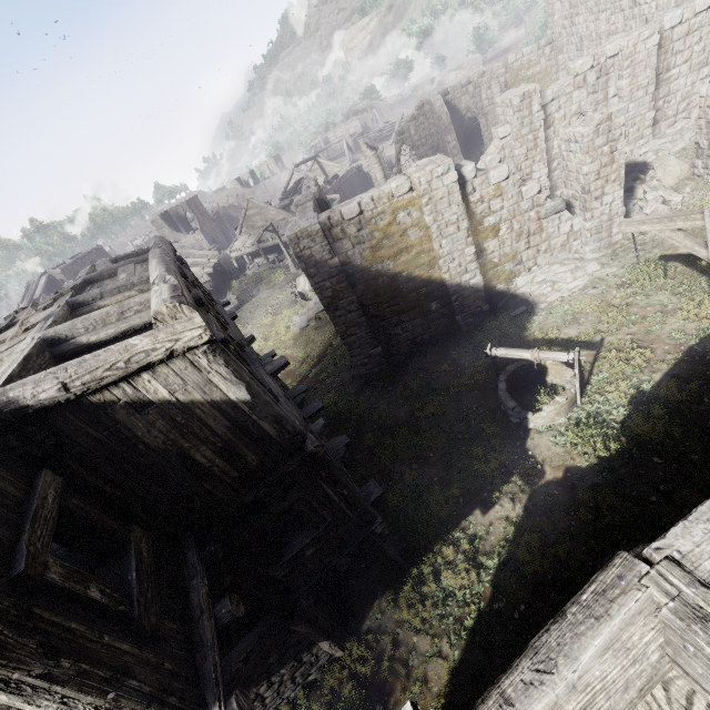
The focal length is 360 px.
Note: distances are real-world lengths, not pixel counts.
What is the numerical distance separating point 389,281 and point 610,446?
873 cm

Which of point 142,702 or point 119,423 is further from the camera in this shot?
point 119,423

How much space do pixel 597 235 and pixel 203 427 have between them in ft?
48.9

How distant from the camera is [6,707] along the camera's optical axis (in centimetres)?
252

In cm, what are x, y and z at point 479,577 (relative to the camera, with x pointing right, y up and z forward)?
(269, -479, 764)

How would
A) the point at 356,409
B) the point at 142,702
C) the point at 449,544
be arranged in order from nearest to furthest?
the point at 142,702 → the point at 449,544 → the point at 356,409

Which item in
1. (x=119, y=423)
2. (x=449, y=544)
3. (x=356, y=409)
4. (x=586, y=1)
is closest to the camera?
(x=119, y=423)

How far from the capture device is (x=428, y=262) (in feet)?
44.0

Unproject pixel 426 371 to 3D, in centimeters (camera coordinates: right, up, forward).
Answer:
(299, -67, 1485)

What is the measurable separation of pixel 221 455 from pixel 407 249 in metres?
10.3

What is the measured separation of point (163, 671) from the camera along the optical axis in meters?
3.46

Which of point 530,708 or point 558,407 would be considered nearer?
point 530,708

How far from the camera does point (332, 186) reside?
4003cm

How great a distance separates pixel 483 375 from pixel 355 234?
22.2ft

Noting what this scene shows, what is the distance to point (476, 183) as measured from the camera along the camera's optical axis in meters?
12.0

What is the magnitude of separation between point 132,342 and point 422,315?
1188 centimetres

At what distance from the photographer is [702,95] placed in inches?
469

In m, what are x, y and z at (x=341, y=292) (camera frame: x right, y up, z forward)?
(-0.53, 2.39, 13.55)

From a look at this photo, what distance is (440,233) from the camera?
12.5 m

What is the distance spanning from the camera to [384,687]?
23.2 ft

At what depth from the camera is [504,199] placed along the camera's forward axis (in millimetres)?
12406

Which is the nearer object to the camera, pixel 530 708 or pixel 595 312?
pixel 530 708

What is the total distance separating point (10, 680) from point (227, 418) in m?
2.97
